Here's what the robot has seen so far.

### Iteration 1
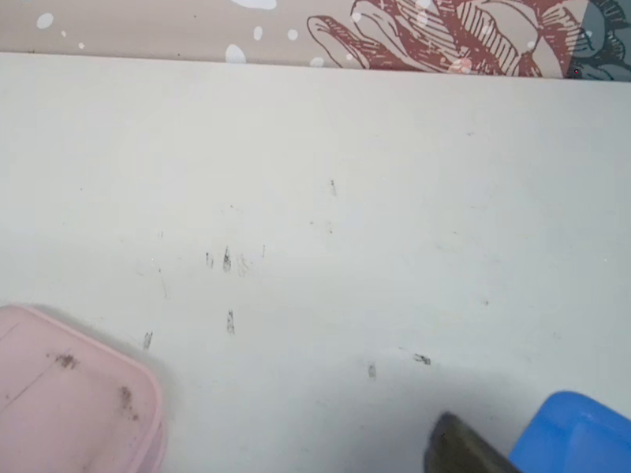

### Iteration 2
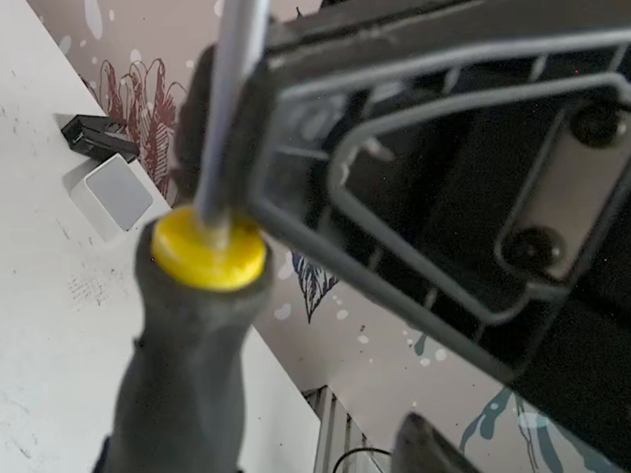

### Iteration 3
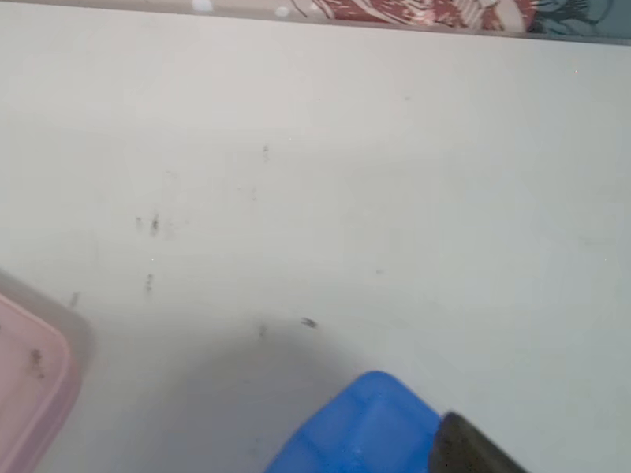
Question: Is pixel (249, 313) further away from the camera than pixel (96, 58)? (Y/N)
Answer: N

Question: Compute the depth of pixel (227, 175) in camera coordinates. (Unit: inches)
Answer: 13.1 inches

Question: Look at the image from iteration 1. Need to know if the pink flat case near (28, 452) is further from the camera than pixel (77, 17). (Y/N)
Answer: N

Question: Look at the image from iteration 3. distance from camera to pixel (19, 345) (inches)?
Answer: 8.5 inches

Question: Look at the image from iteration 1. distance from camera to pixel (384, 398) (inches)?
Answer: 9.9 inches

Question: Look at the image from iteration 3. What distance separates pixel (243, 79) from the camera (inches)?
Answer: 15.3 inches

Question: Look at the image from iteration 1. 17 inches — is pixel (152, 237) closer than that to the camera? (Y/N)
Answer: Y

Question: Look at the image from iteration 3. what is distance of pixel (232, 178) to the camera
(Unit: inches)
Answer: 13.1 inches

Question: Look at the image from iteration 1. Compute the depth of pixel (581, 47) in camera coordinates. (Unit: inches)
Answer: 20.1 inches

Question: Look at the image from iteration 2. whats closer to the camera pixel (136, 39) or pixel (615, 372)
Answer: pixel (615, 372)

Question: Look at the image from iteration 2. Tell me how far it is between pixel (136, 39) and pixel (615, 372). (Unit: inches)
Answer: 28.0 inches

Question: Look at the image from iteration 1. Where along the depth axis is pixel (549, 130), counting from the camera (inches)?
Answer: 16.5 inches

